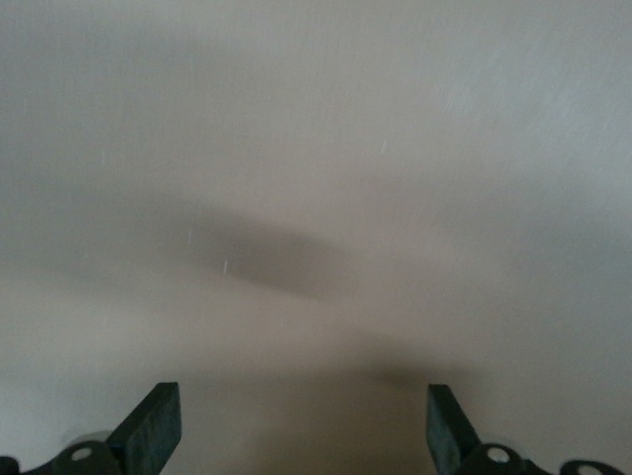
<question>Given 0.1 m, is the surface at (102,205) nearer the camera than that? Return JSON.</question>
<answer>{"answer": false}</answer>
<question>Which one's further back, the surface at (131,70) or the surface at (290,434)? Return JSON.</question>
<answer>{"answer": "surface at (290,434)"}</answer>
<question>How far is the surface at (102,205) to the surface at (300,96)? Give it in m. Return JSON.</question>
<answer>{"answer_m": 0.122}</answer>
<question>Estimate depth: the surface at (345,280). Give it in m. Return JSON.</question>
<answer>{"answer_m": 0.241}</answer>
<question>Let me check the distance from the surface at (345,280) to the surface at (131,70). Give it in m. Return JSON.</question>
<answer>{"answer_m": 0.153}</answer>
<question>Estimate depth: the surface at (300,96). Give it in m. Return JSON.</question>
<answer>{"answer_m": 0.207}</answer>
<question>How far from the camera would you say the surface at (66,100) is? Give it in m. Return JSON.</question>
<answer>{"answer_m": 0.212}</answer>
